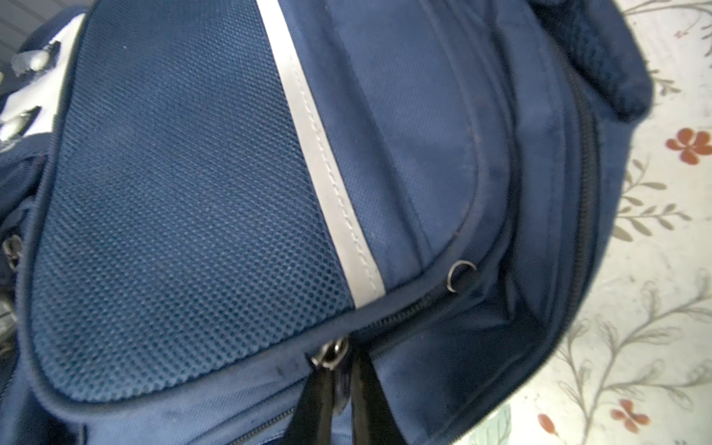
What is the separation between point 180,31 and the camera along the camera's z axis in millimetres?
111

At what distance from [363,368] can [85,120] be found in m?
0.144

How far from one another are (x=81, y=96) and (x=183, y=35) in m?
0.053

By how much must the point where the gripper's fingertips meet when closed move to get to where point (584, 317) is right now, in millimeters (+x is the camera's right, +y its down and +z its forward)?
(121, -3, 30)

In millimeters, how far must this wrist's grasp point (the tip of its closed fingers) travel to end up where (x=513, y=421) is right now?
105

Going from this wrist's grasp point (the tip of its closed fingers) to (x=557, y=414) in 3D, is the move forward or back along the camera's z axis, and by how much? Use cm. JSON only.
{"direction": "forward", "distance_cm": 2.7}

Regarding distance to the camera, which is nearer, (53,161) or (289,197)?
(289,197)

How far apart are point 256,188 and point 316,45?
5.2cm

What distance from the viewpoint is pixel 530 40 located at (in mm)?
84

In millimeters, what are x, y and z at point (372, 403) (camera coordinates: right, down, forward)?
(8, 46, 65)

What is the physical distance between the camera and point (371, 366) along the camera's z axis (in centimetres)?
8.0

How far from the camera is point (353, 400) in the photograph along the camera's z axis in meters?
0.069

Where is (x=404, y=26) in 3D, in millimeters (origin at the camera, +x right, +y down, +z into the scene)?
(21, -61, 86)

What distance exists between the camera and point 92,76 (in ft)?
0.377

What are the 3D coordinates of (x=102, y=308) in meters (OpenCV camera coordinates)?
(-0.072, 0.026, 0.075)

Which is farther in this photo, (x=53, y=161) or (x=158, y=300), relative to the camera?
(x=53, y=161)

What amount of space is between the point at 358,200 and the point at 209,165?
52mm

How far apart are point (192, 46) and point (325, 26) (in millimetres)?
59

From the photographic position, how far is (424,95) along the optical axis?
82 millimetres

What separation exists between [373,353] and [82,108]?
0.154 metres

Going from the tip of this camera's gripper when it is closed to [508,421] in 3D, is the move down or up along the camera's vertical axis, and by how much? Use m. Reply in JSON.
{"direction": "down", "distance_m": 0.048}

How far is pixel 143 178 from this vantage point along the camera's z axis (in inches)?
3.48

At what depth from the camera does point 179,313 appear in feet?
0.236

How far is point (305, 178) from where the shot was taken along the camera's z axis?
7.8 cm
